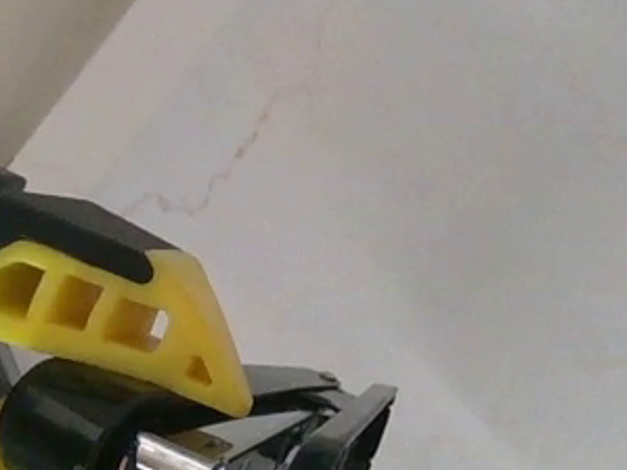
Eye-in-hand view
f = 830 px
Between the spot at pixel 485,374 and the spot at pixel 401,105, the nearer to the camera turns out to be the spot at pixel 485,374.
From the spot at pixel 162,265 to the spot at pixel 470,340 it is 20.9cm.
Measured point to point, the spot at pixel 401,105 and the spot at pixel 485,374 are 14.5cm apart.
The depth of the spot at pixel 575,108 is 35.7cm.
From the viewpoint of this photo, the spot at pixel 135,452 is 14.3cm away.
